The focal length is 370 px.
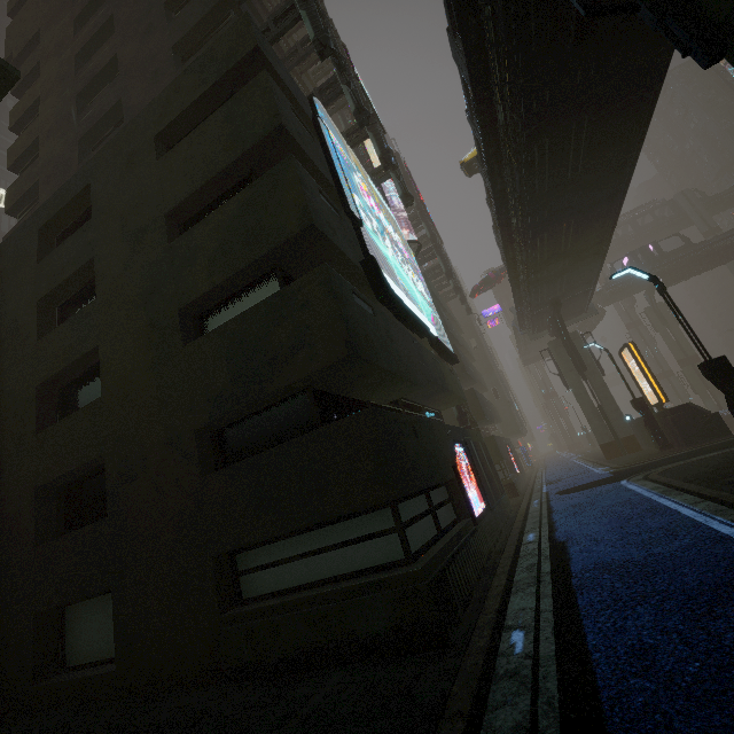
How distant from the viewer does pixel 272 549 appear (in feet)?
22.9

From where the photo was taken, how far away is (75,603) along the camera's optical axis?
9.07 m

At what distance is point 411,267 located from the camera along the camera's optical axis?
16656 mm

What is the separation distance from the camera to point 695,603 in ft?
13.8

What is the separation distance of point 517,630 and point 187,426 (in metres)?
6.97

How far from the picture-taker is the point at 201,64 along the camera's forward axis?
10.4m

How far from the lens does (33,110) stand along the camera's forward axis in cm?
1961

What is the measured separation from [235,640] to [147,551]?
2864 mm

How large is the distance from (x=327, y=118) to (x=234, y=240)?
294 inches

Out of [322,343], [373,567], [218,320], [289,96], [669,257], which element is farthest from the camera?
[669,257]

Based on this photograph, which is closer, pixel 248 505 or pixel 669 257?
pixel 248 505

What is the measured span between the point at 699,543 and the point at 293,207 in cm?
951

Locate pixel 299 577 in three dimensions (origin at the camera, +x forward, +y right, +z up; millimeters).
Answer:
(6641, -1214, -3808)

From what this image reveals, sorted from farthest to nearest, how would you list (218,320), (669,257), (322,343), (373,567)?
(669,257)
(218,320)
(322,343)
(373,567)

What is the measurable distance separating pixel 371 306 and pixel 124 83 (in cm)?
1585

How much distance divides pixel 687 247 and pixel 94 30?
192 feet

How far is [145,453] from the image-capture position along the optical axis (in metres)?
8.29

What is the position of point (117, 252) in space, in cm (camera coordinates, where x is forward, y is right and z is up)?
(1038, -706, 323)

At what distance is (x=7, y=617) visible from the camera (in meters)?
9.30

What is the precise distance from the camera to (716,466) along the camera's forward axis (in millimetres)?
11508

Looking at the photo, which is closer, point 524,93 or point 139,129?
point 524,93

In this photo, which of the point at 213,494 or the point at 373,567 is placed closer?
the point at 373,567

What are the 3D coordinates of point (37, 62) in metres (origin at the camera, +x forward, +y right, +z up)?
(20.17, -18.12, 16.74)
